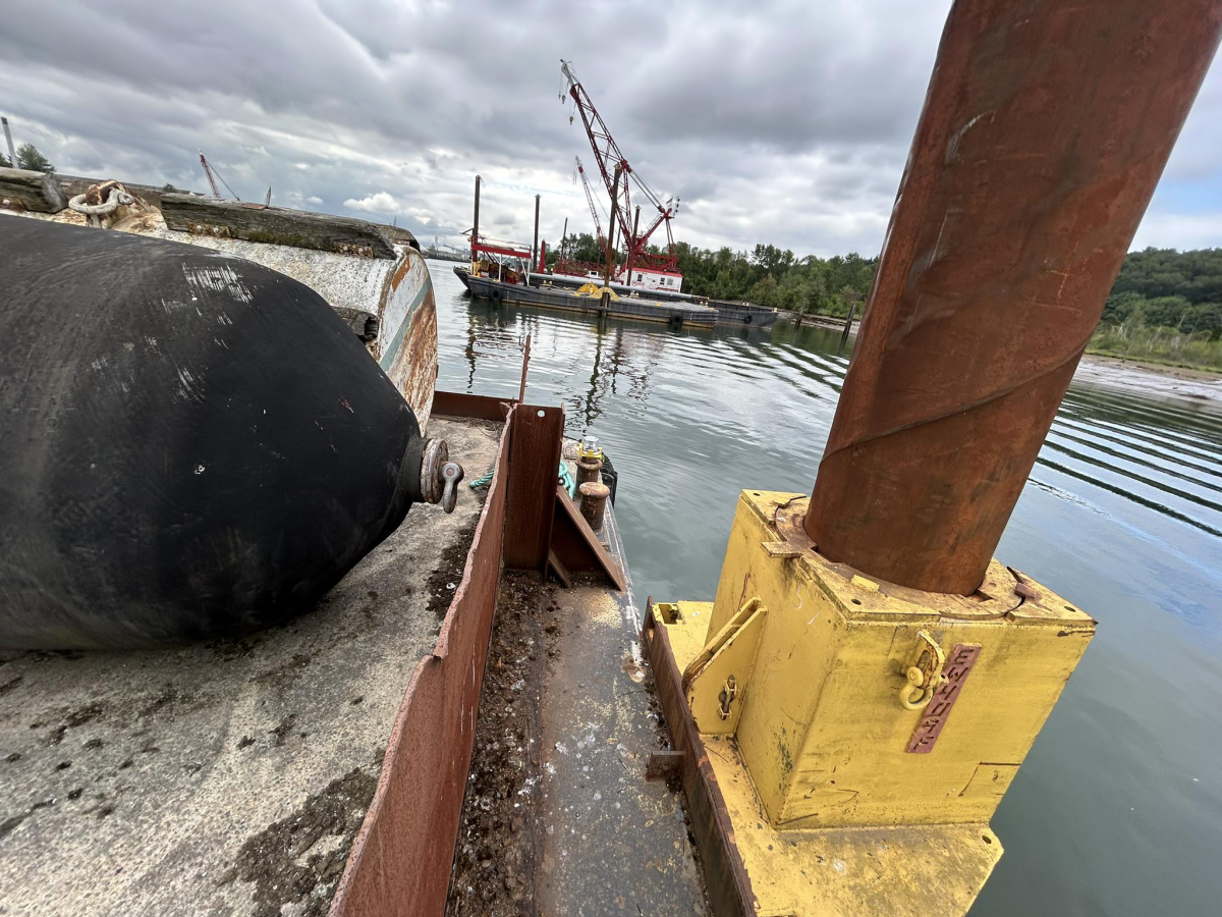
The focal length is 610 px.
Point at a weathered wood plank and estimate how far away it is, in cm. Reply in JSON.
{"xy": [274, 226], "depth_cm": 492.0}
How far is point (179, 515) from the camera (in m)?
2.416
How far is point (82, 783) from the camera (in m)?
2.410
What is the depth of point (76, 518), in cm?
236.4
